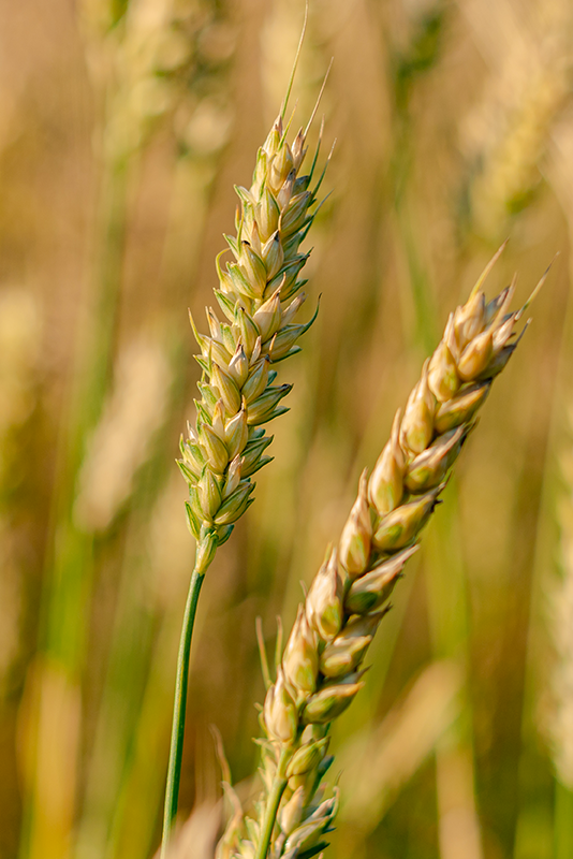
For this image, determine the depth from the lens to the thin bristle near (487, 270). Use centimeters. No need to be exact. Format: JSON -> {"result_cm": 15}
